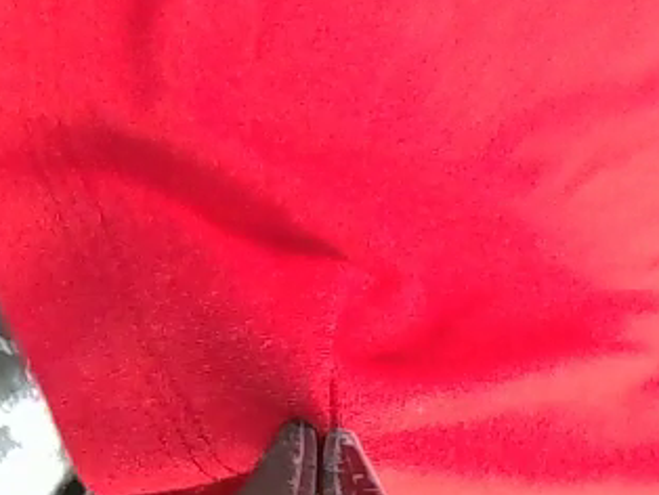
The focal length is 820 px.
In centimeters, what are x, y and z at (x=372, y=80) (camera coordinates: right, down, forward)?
(1.0, -3.9, 19.8)

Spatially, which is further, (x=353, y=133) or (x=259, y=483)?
(x=353, y=133)

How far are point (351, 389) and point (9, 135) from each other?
0.314ft

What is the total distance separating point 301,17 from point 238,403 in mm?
87

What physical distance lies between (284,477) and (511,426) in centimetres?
12.3

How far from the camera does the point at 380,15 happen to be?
0.19 meters

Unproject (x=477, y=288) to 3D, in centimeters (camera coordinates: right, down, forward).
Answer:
(3.8, 1.1, 21.3)

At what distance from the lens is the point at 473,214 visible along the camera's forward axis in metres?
0.21

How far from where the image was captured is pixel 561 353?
0.720 ft

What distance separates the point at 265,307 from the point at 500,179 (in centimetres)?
7.2

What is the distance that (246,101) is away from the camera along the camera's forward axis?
0.19 m

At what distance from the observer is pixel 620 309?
227 mm

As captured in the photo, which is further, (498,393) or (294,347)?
(498,393)

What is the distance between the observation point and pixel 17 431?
0.610 feet

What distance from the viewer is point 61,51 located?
0.573 feet

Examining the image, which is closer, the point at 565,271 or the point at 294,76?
the point at 294,76

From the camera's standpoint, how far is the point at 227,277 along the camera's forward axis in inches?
7.27

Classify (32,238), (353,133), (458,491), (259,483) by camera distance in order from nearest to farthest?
(259,483) < (32,238) < (353,133) < (458,491)

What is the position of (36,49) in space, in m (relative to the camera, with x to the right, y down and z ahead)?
(-0.060, -0.040, 0.173)

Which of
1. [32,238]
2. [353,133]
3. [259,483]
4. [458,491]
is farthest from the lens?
[458,491]

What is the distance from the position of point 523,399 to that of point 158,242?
0.11 m

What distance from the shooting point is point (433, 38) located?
7.74 inches

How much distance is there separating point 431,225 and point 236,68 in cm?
6.1
